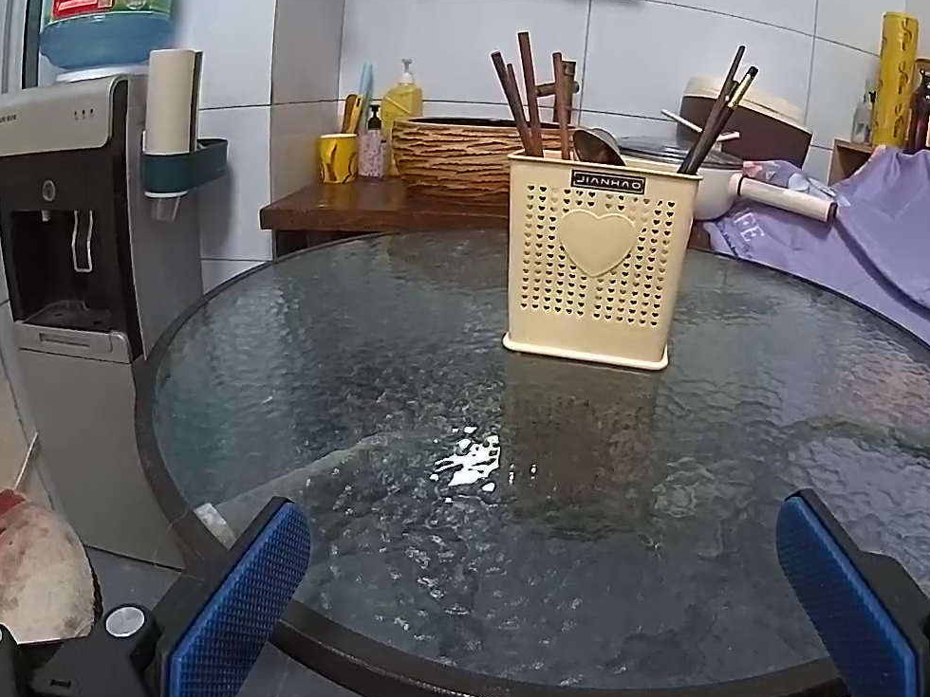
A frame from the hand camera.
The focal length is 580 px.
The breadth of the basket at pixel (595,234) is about 13.1 centimetres.
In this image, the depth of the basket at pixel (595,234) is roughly 42.3 centimetres.
